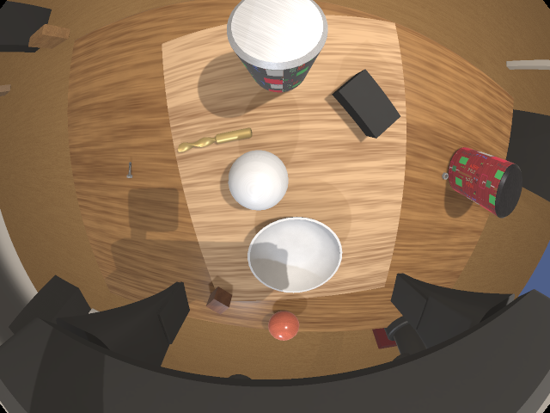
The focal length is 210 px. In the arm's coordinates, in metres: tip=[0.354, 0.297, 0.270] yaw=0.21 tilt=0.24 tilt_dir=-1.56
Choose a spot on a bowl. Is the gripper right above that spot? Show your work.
Bowl: pixel (295, 255)
Going straight down, the gripper lands at: (286, 183)
Offset right in the picture ≈ 0.014 m
Offset up in the picture ≈ -0.107 m
Picture right, in the arm's axes = (cos(yaw), sin(yaw)) = (cos(0.21), sin(0.21)) = (0.978, 0.208)
Picture up, in the arm's axes = (-sin(yaw), cos(yaw)) = (-0.208, 0.978)
Move = offset right × picture right + offset up × picture up = 0.014 × (0.978, 0.208) + (-0.107) × (-0.208, 0.978) = (0.036, -0.102) m
Goal = tip + move = (0.354, 0.297) + (0.036, -0.102) = (0.390, 0.195) m
Length of the move = √(0.036² + (-0.102)²) = 0.108 m
Lined up (within 0.02 m)? 0.108 ≥ 0.02, so no
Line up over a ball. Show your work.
Ball: pixel (258, 180)
Going straight down, the gripper lands at: (286, 183)
Offset right in the picture ≈ -0.029 m
Offset up in the picture ≈ 0.024 m
Picture right, in the arm's axes = (cos(yaw), sin(yaw)) = (cos(0.21), sin(0.21)) = (0.978, 0.208)
Picture up, in the arm's axes = (-sin(yaw), cos(yaw)) = (-0.208, 0.978)
Move = offset right × picture right + offset up × picture up = -0.029 × (0.978, 0.208) + 0.024 × (-0.208, 0.978) = (-0.033, 0.017) m
Goal = tip + move = (0.354, 0.297) + (-0.033, 0.017) = (0.321, 0.314) m
Length of the move = √((-0.033)² + 0.017²) = 0.037 m
Lined up to begin with (within 0.02 m)? 0.037 ≥ 0.02, so no
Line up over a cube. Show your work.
Cube: pixel (219, 300)
Going straight down, the gripper lands at: (286, 183)
Offset right in the picture ≈ -0.108 m
Offset up in the picture ≈ -0.191 m
Picture right, in the arm's axes = (cos(yaw), sin(yaw)) = (cos(0.21), sin(0.21)) = (0.978, 0.208)
Picture up, in the arm's axes = (-sin(yaw), cos(yaw)) = (-0.208, 0.978)
Move = offset right × picture right + offset up × picture up = -0.108 × (0.978, 0.208) + (-0.191) × (-0.208, 0.978) = (-0.066, -0.209) m
Goal = tip + move = (0.354, 0.297) + (-0.066, -0.209) = (0.288, 0.088) m
Length of the move = √((-0.066)² + (-0.209)²) = 0.219 m
Lined up to begin with (within 0.02 m)? 0.219 ≥ 0.02, so no
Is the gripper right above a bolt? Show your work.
Bolt: pixel (130, 169)
Going straight down, the gripper lands at: (286, 183)
Offset right in the picture ≈ -0.228 m
Offset up in the picture ≈ 0.029 m
Picture right, in the arm's axes = (cos(yaw), sin(yaw)) = (cos(0.21), sin(0.21)) = (0.978, 0.208)
Picture up, in the arm's axes = (-sin(yaw), cos(yaw)) = (-0.208, 0.978)
Move = offset right × picture right + offset up × picture up = -0.228 × (0.978, 0.208) + 0.029 × (-0.208, 0.978) = (-0.229, -0.019) m
Goal = tip + move = (0.354, 0.297) + (-0.229, -0.019) = (0.125, 0.278) m
Length of the move = √((-0.229)² + (-0.019)²) = 0.230 m
Lined up (within 0.02 m)? 0.230 ≥ 0.02, so no
